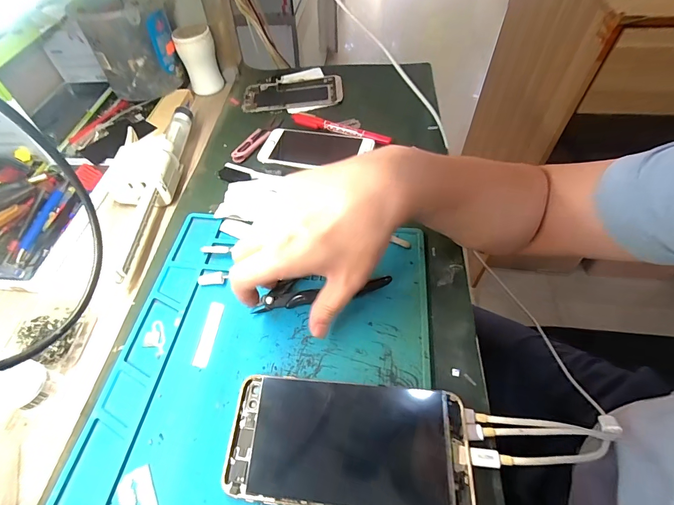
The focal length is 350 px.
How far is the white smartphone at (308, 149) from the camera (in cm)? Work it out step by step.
Opposite edges: (268, 136), (372, 150)
Real size parallel to the image plane ≈ 13.1 cm
Size in pixels = √((372 − 268)² + (150 − 136)²) = 105 px
Depth = focal length × real size ÷ size in pixels = 350 × 13.1 ÷ 105 = 43.7 cm
